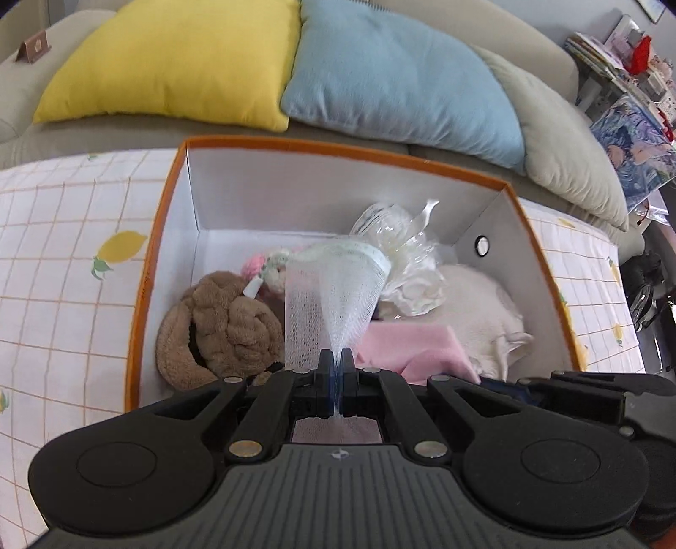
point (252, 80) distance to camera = 31.8 cm
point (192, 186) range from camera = 23.2 cm
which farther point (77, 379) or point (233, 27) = Point (233, 27)
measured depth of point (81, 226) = 24.9 cm
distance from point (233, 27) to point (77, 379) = 46.5 cm
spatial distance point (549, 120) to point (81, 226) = 76.5 cm
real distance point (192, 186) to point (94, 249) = 13.4 cm
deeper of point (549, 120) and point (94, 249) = Point (549, 120)
